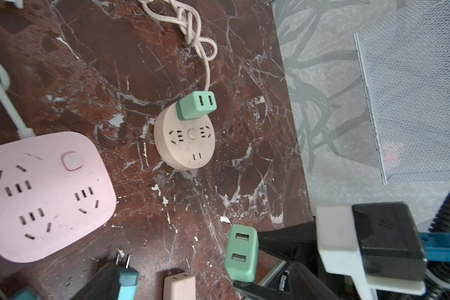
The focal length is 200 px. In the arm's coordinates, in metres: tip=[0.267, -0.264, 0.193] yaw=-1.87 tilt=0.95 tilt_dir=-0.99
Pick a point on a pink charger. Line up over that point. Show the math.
Pink charger: at (179, 294)
Spot straight below the gripper: (97, 237)
Error right in the picture: about 0.099 m
Error up in the picture: about -0.074 m
Picture right, in the arm's axes = (cos(yaw), sin(yaw)) = (cos(-1.87), sin(-1.87)) = (-0.295, -0.956)
Picture up, in the arm's axes = (-sin(yaw), cos(yaw)) = (0.956, -0.295)
Move = error right * picture right + error up * picture up = 0.099 * (-0.295, -0.956) + (-0.074) * (0.956, -0.295) = (-0.100, -0.073) m
Goal = tip + move = (0.267, -0.264) + (-0.100, -0.073) = (0.167, -0.337) m
Length of the move = sqrt((-0.100)^2 + (-0.073)^2) = 0.124 m
Lined up before the move (within 0.02 m)? 0.124 >= 0.02, so no
